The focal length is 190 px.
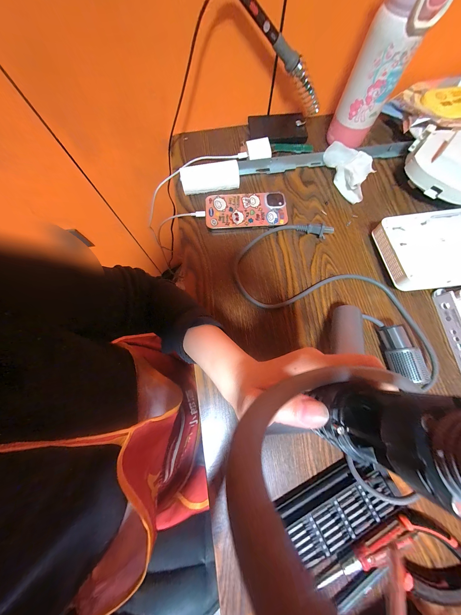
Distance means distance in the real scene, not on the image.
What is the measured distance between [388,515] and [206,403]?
9.79 inches

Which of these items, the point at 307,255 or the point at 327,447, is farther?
the point at 307,255

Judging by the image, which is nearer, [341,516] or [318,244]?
[341,516]

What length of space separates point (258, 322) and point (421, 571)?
0.336 metres

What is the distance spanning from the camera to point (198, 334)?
0.704 feet

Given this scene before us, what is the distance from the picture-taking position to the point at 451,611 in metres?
0.216

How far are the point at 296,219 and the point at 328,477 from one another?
0.387 m

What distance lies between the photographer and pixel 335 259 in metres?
0.335

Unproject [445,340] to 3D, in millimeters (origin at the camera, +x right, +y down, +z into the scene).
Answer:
(316, 48, 286)

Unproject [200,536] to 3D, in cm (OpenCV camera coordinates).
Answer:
(-6.1, 46.9, 39.9)

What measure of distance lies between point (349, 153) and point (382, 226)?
15.8cm

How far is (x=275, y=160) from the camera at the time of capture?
365 millimetres

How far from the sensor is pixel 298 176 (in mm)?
371

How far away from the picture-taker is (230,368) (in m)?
0.181

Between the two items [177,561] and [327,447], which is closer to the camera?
[327,447]

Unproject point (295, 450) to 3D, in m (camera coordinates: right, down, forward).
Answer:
(0.086, 0.189, 0.258)

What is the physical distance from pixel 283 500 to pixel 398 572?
13.8 cm

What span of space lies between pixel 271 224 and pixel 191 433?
41.2 cm

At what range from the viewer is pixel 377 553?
0.705ft

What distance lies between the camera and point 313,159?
0.368 m

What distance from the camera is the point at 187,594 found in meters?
0.349
